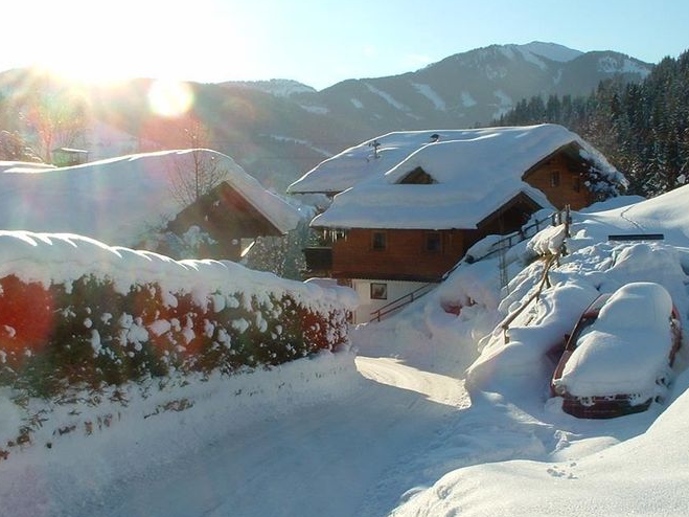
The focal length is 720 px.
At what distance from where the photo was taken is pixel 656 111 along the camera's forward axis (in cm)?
6410

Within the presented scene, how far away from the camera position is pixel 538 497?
4.97m

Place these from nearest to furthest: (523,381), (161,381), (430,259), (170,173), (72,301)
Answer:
(72,301)
(161,381)
(523,381)
(170,173)
(430,259)

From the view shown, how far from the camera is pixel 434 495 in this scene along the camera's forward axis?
21.1ft

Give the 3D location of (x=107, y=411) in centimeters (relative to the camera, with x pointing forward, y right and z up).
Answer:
(792, -258, -167)

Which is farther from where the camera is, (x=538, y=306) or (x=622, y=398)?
(x=538, y=306)

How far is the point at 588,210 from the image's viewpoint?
31.7m

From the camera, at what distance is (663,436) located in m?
5.59

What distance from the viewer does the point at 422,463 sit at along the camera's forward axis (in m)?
8.49

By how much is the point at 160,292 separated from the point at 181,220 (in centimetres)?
1071

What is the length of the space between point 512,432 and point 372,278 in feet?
70.0

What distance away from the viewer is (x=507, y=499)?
5203 mm

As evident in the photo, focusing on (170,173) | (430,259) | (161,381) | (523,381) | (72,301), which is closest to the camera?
(72,301)

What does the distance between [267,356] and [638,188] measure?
46.7 meters

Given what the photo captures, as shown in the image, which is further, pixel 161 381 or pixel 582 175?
pixel 582 175

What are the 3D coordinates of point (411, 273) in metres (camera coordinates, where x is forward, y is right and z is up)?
(29.41, 2.74, -0.62)

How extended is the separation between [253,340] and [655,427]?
6.52 m

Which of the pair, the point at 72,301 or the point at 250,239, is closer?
the point at 72,301

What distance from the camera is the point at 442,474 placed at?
7735 mm

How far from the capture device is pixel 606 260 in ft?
48.3

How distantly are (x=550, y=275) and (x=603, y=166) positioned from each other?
21.8 meters

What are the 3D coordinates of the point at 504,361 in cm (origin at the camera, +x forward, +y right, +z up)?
(1174, 262, -169)

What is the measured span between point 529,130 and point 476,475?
29399 mm
